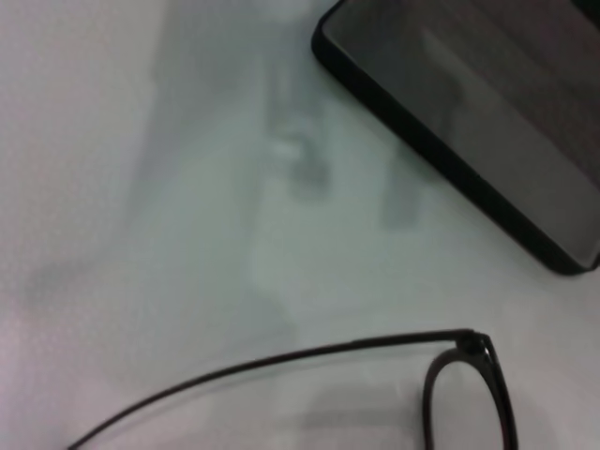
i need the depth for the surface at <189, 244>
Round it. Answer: Maybe 21 centimetres.
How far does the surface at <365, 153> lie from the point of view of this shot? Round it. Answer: 24 centimetres, roughly.
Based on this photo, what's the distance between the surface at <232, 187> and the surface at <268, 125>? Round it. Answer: My estimate is 3 centimetres.
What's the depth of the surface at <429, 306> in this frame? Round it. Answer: Roughly 24 centimetres from the viewpoint.
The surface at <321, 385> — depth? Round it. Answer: Around 21 centimetres.
